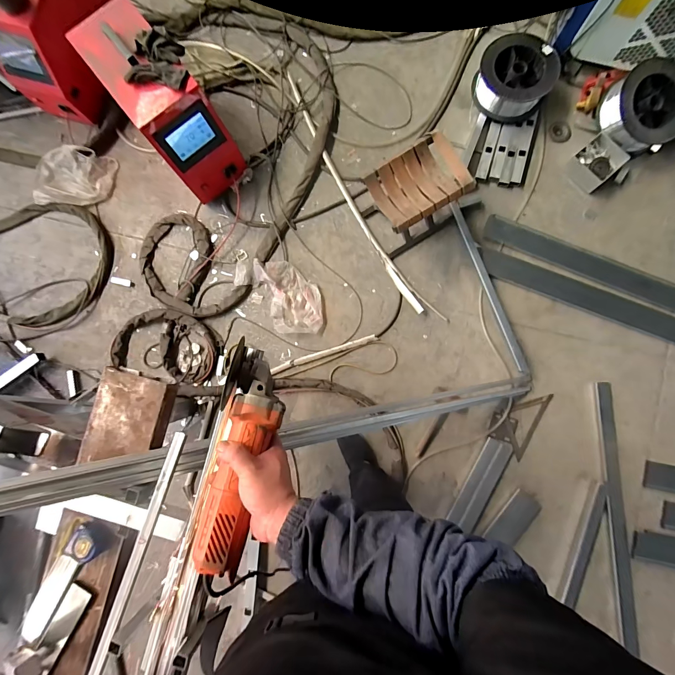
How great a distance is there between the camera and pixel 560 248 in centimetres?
132.5

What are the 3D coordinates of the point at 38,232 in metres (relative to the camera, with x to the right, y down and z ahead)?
(-1.288, -0.451, 1.420)

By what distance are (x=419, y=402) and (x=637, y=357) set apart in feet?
2.871

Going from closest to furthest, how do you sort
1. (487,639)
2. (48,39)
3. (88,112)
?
1. (487,639)
2. (48,39)
3. (88,112)

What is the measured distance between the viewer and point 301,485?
1.310 metres

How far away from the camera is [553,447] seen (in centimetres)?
125.8

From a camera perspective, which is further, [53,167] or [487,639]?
[53,167]

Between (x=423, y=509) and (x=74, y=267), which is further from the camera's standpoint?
(x=74, y=267)

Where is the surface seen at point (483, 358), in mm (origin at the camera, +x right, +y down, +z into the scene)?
(582, 83, 1312)

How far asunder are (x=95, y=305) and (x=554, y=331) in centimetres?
190.6

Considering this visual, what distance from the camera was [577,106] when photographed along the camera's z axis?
1353 millimetres

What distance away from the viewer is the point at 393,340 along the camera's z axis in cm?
132.7

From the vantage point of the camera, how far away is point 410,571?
1.093ft

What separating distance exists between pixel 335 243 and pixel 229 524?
116.5 centimetres

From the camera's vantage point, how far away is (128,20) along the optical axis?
110.1 centimetres

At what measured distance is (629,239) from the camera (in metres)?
1.300

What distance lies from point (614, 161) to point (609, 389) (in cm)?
88.0

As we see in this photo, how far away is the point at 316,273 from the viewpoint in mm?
1372

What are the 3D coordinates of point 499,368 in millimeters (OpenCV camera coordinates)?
(632, 122, 1288)

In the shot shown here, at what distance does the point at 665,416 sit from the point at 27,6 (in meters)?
2.743

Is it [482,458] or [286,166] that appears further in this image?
[286,166]

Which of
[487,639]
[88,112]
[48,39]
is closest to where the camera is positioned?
[487,639]

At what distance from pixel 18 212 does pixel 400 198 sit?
1.624 metres
